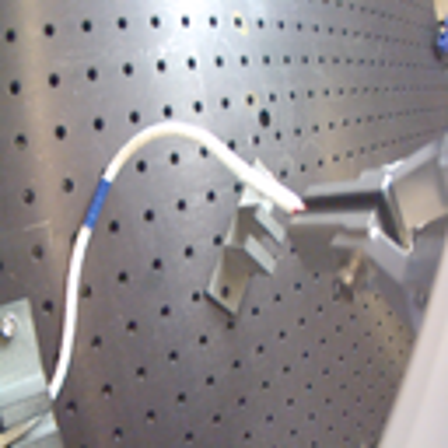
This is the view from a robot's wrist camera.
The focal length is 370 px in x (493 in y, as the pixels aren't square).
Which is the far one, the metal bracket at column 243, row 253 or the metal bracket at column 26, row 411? the metal bracket at column 243, row 253
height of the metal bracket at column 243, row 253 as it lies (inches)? 1.1 inches
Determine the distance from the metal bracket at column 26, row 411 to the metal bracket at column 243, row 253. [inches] 6.3 inches
